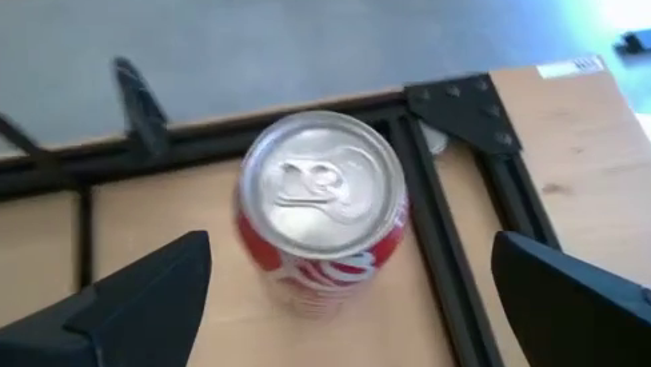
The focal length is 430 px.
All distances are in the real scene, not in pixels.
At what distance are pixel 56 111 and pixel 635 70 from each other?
1810 millimetres

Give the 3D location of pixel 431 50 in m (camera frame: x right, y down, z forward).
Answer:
(0.344, -0.432, 1.414)

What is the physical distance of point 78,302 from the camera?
0.067 meters

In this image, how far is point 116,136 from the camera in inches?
10.47

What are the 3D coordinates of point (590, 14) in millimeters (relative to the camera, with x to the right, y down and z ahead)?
(911, -583, 1504)

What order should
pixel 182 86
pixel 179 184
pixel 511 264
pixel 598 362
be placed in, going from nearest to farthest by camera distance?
pixel 598 362, pixel 511 264, pixel 179 184, pixel 182 86

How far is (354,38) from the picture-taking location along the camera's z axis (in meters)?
1.417

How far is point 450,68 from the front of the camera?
4.550 ft

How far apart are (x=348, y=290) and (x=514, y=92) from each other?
0.216 meters

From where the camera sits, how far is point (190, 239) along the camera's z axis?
3.82 inches

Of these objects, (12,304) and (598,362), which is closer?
(598,362)

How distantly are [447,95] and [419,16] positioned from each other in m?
1.309

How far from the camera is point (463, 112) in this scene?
0.275 metres

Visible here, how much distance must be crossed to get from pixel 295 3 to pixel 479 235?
1378mm

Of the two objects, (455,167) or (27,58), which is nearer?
(455,167)

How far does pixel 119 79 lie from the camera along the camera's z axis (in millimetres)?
256

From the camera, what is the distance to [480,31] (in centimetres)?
145.3

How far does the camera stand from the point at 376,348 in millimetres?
240

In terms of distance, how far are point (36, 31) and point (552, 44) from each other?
1.682 metres

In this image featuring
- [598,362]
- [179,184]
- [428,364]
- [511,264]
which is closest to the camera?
[598,362]

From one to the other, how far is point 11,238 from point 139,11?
4.528ft

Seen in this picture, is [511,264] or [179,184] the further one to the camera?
[179,184]

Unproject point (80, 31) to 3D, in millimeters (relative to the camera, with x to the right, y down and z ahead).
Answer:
(-791, -492, 1373)
